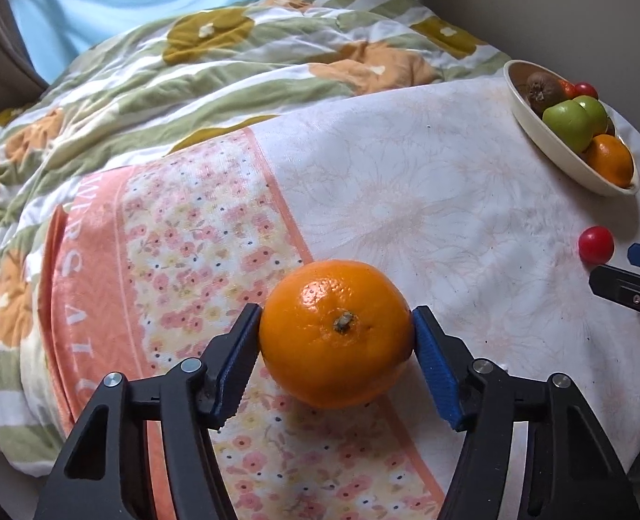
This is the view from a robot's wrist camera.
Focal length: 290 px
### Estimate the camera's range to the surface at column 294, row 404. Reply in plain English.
The range from the camera to the surface at column 294, row 404 is 123 mm.

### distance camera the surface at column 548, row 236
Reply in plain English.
The surface at column 548, row 236 lies at roughly 157 mm from the camera.

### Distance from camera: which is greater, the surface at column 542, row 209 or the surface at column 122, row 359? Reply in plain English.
Of the surface at column 542, row 209 and the surface at column 122, row 359, the more remote from the camera is the surface at column 542, row 209.

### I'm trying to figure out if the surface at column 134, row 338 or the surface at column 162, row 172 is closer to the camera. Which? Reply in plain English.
Looking at the surface at column 134, row 338 and the surface at column 162, row 172, the camera sits closer to the surface at column 134, row 338.

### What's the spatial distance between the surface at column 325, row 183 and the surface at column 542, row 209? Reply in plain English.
From the surface at column 325, row 183 to the surface at column 542, row 209 it is 164 mm.

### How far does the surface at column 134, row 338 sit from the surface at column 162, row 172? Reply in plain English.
The 3D distance between the surface at column 162, row 172 and the surface at column 134, row 338 comes to 115 mm.

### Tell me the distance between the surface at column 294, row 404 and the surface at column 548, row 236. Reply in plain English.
The straight-line distance between the surface at column 294, row 404 and the surface at column 548, row 236 is 196 mm.

